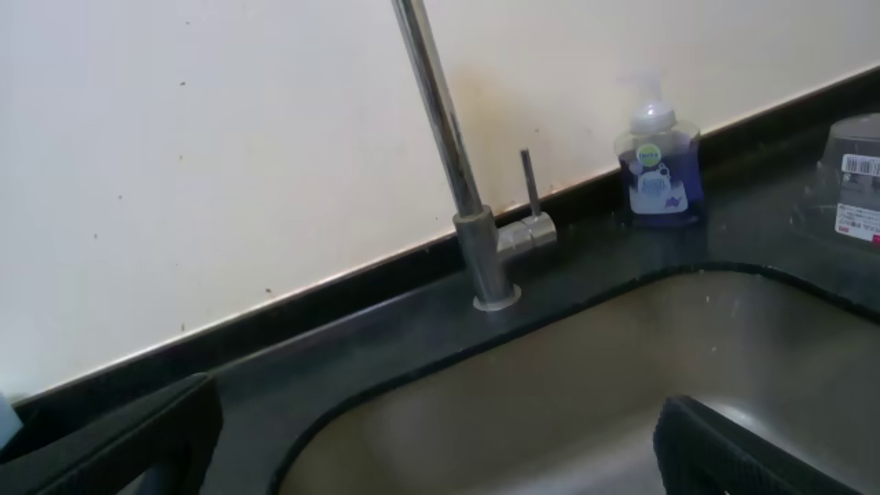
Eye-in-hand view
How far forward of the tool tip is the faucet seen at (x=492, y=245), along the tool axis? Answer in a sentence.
Projected onto the approach axis, the distance from the fingertips to the faucet seen at (x=492, y=245) comes to 0.241 m.
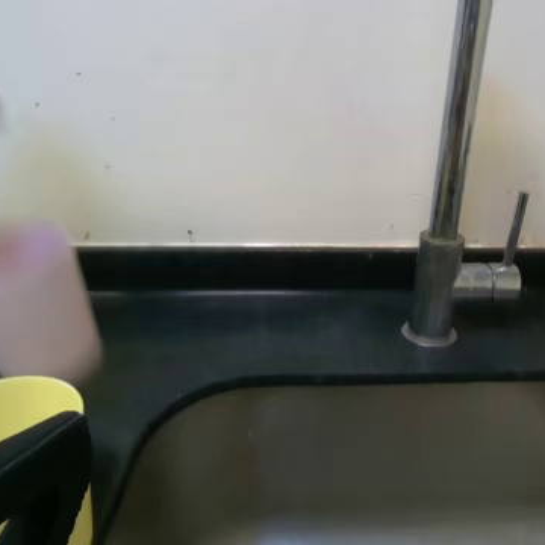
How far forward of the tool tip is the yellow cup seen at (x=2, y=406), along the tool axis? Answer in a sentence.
Projected onto the approach axis, the distance from the fingertips to the yellow cup seen at (x=2, y=406) comes to 0.093 m.
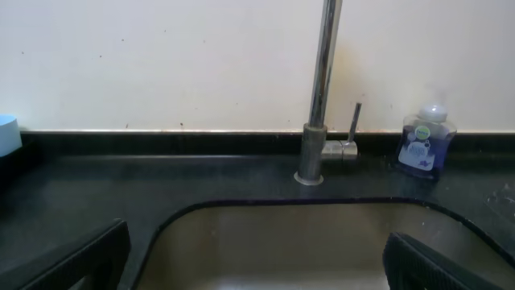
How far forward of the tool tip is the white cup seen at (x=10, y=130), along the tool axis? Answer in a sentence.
Projected onto the approach axis, the distance from the fingertips to the white cup seen at (x=10, y=130) comes to 0.231 m.
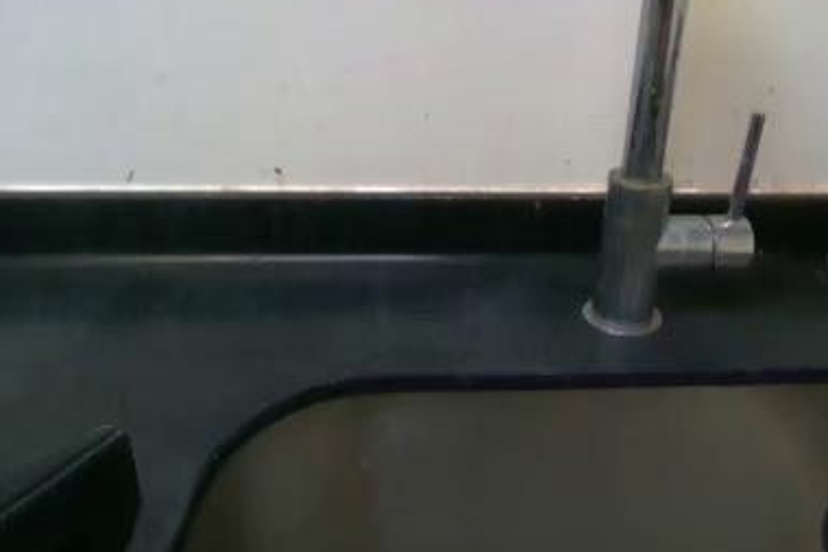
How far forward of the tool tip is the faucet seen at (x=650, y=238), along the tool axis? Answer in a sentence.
Projected onto the approach axis, the distance from the fingertips to the faucet seen at (x=650, y=238) comes to 0.236 m.
